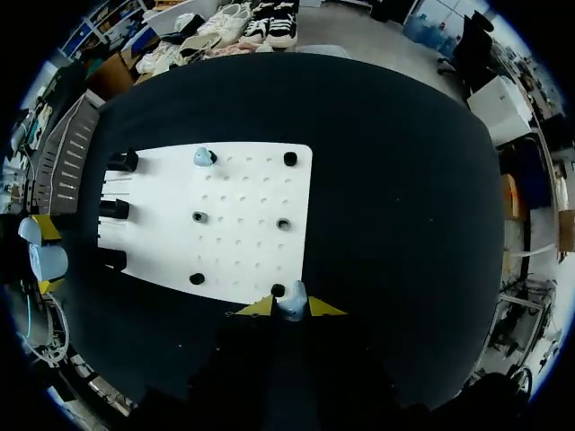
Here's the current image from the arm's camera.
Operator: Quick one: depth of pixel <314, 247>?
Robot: 7.0 in
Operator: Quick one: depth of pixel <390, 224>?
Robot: 7.0 in
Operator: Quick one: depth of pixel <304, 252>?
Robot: 7.0 in
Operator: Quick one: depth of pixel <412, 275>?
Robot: 6.9 in
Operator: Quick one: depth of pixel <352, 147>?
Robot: 7.2 in
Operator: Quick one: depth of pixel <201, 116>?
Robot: 7.2 in
